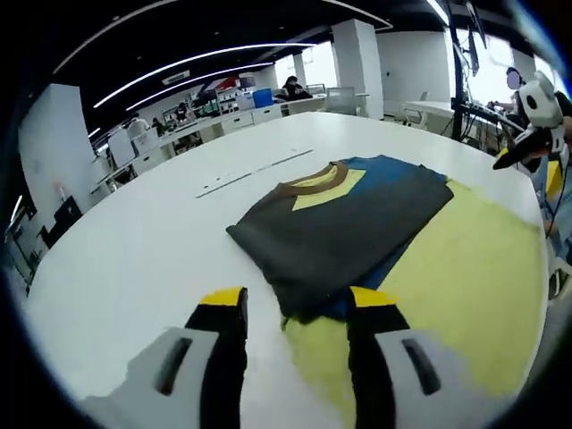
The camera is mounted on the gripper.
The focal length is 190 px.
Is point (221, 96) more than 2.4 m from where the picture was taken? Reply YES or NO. YES
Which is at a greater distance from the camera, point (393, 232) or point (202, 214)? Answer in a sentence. Out of point (393, 232) and point (202, 214), the one further from the camera is point (202, 214).
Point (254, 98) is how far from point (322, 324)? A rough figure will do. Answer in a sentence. The estimated distance from point (254, 98) to point (322, 324) is 2.71 m.
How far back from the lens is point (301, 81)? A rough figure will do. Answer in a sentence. Seen from the camera, point (301, 81) lies at a depth of 5.17 m.
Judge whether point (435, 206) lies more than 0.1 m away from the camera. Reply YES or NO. YES
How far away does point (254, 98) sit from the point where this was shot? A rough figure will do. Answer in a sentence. The depth of point (254, 98) is 2.22 m.
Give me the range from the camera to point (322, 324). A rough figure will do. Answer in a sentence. The distance from the camera to point (322, 324) is 0.13 m.
